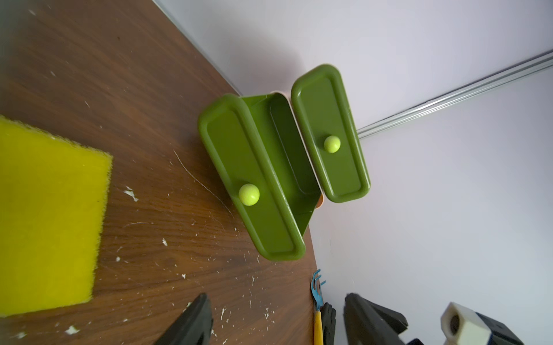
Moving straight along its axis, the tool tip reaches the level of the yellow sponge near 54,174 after 2.8 in.
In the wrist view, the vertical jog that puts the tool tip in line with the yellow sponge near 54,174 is 1.2 in up.
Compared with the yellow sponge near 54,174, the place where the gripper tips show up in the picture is lower.
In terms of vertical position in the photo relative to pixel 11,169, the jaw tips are further down.
